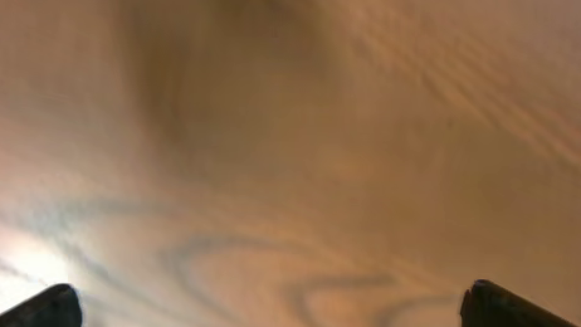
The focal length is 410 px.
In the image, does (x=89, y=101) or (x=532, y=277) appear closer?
(x=89, y=101)

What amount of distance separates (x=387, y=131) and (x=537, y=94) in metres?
0.201

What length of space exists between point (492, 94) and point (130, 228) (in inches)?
14.70

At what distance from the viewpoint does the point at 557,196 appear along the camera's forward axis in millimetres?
477

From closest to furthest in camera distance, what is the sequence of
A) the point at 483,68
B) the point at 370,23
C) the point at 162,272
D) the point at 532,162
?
the point at 162,272
the point at 370,23
the point at 483,68
the point at 532,162

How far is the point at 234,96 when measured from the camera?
0.324 m

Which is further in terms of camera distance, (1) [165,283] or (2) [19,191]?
(1) [165,283]

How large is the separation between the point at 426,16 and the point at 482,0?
7.3 cm

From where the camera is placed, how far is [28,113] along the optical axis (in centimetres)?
26.9

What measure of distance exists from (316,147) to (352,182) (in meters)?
0.048

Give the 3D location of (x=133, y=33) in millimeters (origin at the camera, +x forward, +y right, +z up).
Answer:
(292, -115, 95)

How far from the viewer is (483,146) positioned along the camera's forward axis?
1.409ft

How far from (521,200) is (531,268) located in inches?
3.13

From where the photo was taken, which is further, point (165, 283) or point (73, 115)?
point (165, 283)

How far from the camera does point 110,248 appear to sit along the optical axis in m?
0.293

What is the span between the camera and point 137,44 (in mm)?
294

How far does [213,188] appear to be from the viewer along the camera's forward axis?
1.052ft

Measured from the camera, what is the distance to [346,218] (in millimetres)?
369

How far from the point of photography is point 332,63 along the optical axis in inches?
14.04

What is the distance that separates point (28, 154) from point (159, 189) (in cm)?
9.1

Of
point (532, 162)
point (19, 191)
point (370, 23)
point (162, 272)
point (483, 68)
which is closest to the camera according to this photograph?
point (19, 191)

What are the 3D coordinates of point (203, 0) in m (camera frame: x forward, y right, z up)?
(0.311, -0.068, 0.126)

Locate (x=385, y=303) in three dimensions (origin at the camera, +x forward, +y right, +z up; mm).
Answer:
(390, 89, -132)
